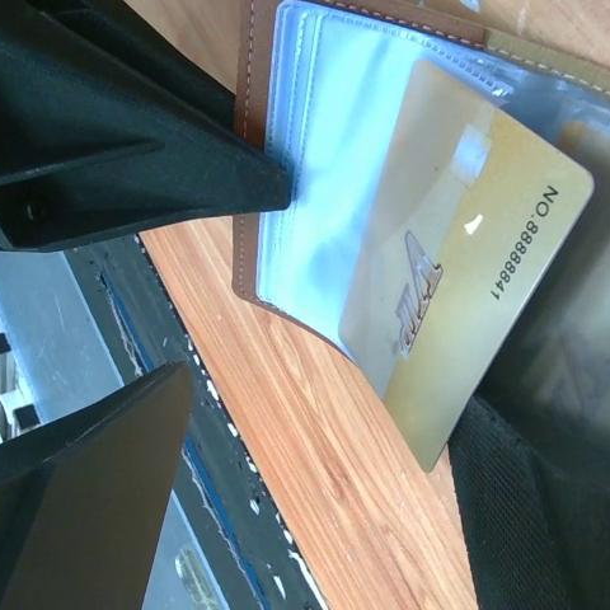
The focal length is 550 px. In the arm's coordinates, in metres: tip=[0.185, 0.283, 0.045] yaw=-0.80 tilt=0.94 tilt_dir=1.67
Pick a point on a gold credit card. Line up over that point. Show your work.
Gold credit card: pixel (482, 196)
Going straight down, the gripper lands at: (347, 359)
Gap right in the image ≈ 0.044 m
Gap up in the image ≈ 0.053 m
Image right, in the arm's axes = (cos(yaw), sin(yaw)) = (cos(-0.80), sin(-0.80)) = (0.697, -0.717)
Image up, in the arm's axes = (-sin(yaw), cos(yaw)) = (0.717, 0.697)
Move = gap right * image right + gap up * image up = 0.044 * (0.697, -0.717) + 0.053 * (0.717, 0.697) = (0.069, 0.005) m
New position = tip + move = (0.185, 0.283) + (0.069, 0.005) = (0.254, 0.288) m
Length of the move = sqrt(0.069^2 + 0.005^2) = 0.069 m
Lined up before moving (within 0.02 m)? 0.069 >= 0.02, so no
